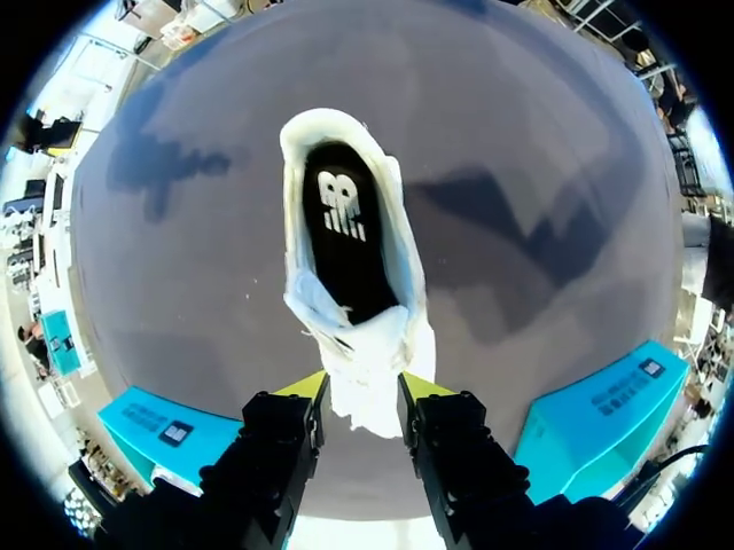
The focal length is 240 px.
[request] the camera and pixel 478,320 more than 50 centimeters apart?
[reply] Nope
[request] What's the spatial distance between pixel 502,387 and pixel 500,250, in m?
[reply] Around 0.170 meters.
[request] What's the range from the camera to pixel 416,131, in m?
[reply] 0.204 meters, roughly.
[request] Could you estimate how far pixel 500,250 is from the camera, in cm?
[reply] Maybe 21.8 centimeters.
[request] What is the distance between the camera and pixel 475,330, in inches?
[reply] The depth is 9.3 inches.
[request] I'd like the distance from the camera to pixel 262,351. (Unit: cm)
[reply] 25.9 centimeters or so.
